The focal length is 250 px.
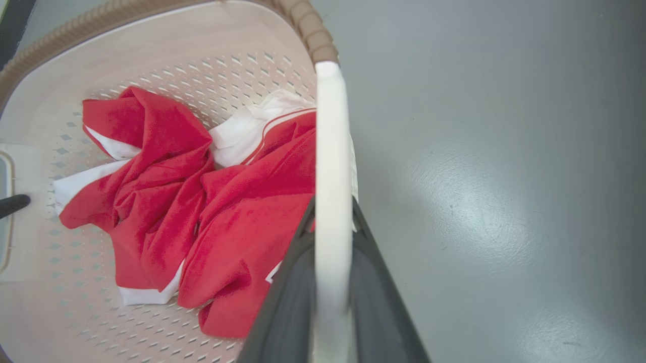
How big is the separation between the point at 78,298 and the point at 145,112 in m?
0.169

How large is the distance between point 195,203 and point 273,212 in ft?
0.262

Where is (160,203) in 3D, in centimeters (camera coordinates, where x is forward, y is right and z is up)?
(20.5, -13.5, -2.1)

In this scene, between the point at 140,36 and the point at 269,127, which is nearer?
the point at 140,36

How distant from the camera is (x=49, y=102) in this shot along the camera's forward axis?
176 mm

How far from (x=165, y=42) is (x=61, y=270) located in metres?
0.213

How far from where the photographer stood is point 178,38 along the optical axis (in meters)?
0.151

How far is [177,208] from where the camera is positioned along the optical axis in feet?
0.670

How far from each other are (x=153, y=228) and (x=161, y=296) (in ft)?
0.196

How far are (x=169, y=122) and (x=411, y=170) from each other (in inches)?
8.55

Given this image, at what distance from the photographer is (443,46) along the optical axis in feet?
0.795

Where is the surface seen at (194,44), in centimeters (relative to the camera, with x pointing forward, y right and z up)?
(15.6, -8.2, 8.7)

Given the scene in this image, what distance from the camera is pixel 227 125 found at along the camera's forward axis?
226 mm

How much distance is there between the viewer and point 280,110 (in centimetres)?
20.0

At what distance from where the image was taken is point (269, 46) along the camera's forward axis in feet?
0.504

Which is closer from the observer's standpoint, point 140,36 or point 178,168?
point 140,36

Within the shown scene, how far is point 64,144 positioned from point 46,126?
19 mm

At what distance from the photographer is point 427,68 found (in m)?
0.245

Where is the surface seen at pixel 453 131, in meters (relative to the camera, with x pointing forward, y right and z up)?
(0.238, 0.127, 0.046)

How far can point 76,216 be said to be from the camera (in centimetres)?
20.0

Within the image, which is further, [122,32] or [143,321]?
[143,321]
